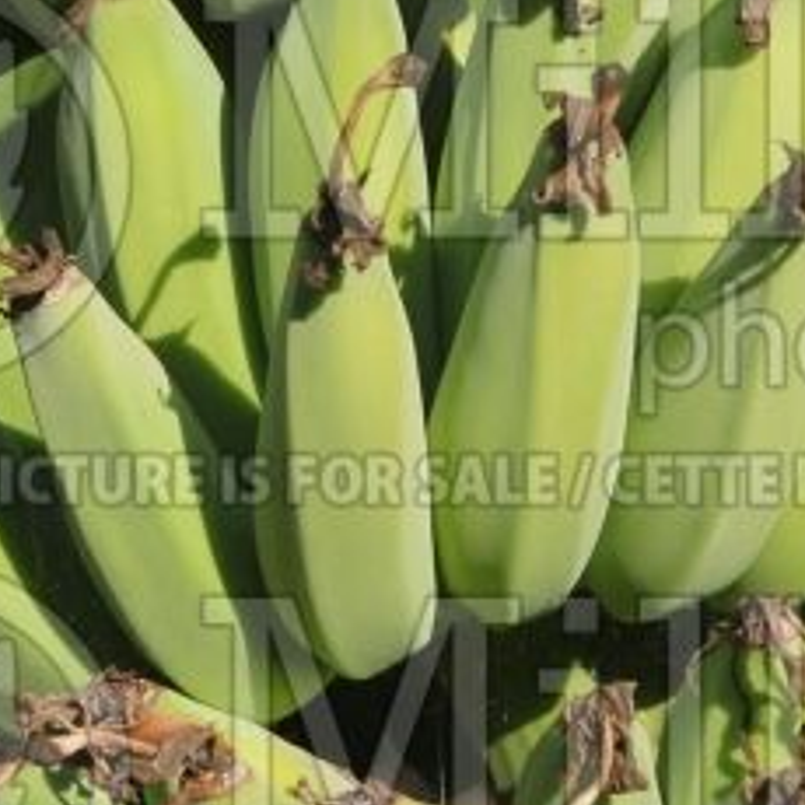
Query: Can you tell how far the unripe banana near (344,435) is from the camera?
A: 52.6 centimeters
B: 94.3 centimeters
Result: B: 94.3 centimeters
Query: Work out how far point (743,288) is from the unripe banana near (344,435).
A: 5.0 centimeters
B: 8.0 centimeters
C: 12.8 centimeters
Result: B: 8.0 centimeters
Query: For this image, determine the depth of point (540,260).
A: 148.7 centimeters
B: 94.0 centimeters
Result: B: 94.0 centimeters
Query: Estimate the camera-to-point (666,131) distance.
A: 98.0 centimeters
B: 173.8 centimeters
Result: A: 98.0 centimeters
